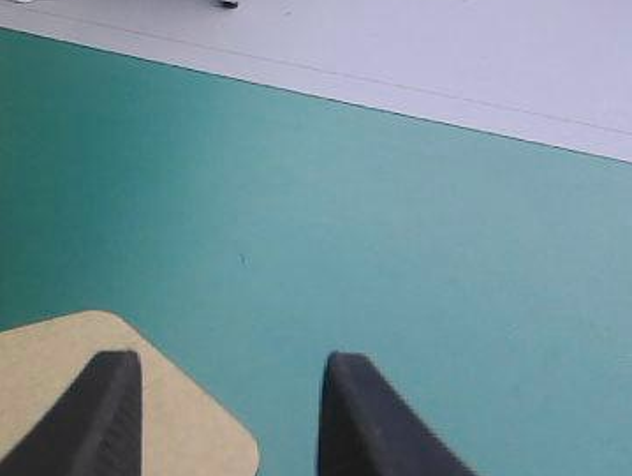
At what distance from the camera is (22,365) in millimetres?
408

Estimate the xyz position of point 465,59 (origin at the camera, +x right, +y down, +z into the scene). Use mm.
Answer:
(464, -560, 2762)

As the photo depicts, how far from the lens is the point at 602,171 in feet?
2.185

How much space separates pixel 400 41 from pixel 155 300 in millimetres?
2448

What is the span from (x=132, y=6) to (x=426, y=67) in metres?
0.954

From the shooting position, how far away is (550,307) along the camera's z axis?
20.92 inches

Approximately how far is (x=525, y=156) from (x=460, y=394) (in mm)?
259

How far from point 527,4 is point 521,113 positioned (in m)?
0.829

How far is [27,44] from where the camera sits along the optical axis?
2.180 feet

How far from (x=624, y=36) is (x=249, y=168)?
9.208 feet

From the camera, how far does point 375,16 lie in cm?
291.6

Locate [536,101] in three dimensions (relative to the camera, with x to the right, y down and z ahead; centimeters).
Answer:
(63.7, -40.1, 261.3)

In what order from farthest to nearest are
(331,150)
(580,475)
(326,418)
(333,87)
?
(333,87), (331,150), (580,475), (326,418)

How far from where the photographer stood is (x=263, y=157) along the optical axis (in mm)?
600

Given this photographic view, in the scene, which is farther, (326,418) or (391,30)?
(391,30)

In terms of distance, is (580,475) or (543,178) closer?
(580,475)

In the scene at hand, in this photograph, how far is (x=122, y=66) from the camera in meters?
0.666

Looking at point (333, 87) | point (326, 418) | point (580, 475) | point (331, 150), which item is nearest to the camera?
point (326, 418)

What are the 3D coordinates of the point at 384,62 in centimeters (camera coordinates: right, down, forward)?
(20.9, -53.7, 267.4)

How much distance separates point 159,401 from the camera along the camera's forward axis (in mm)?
417

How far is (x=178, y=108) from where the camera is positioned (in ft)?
2.072

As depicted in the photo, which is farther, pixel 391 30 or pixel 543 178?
pixel 391 30

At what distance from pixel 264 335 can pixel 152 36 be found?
2.286 m
